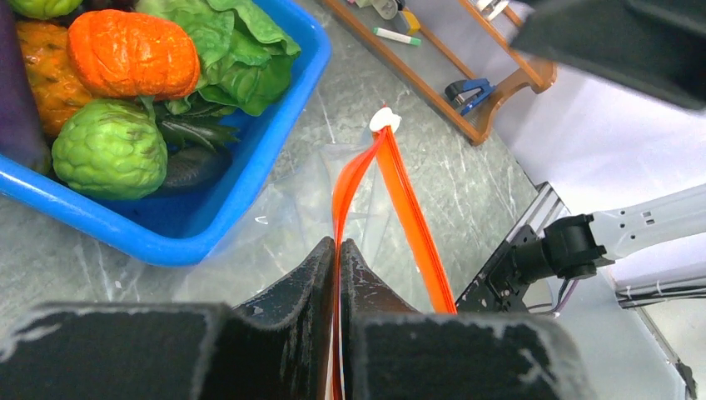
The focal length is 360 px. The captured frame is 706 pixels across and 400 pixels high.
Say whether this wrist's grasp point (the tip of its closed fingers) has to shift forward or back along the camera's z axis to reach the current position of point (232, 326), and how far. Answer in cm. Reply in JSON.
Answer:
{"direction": "back", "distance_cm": 11.3}

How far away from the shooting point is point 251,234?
39.2 centimetres

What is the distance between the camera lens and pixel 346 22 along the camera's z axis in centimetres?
62.0

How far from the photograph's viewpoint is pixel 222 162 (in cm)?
36.5

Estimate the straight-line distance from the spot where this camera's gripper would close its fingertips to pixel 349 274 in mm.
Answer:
49

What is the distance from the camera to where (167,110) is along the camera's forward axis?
32.4 cm

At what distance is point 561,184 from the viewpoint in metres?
0.805

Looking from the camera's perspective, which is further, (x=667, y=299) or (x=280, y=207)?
(x=667, y=299)

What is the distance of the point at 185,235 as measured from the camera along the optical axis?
33.4cm

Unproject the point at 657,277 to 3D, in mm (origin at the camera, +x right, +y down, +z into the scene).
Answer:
(638, 158, 742)

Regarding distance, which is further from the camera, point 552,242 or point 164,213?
point 552,242

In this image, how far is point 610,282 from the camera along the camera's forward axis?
31.22 inches

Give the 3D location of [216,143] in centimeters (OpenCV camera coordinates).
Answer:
(-14.0, -6.0, 36.8)

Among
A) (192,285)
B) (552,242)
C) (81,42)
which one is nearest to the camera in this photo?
(81,42)

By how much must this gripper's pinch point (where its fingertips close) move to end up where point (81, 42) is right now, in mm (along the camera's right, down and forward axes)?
(-159, -115, 67)

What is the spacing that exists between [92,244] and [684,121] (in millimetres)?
886

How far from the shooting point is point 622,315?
0.765m

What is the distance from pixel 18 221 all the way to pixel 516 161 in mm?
870

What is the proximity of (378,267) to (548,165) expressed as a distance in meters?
0.555

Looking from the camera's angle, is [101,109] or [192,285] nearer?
[101,109]

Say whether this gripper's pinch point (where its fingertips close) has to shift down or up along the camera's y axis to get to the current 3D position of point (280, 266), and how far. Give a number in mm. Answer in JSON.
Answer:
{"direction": "down", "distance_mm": 53}

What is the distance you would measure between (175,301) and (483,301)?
427 mm

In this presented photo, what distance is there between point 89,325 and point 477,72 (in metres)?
0.852

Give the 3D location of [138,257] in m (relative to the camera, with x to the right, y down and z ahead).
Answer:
(-0.130, 0.034, 0.218)

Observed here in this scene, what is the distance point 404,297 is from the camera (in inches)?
18.47

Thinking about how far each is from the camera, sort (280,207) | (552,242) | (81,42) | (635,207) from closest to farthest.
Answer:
(81,42) < (280,207) < (635,207) < (552,242)

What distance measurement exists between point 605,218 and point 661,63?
0.439 meters
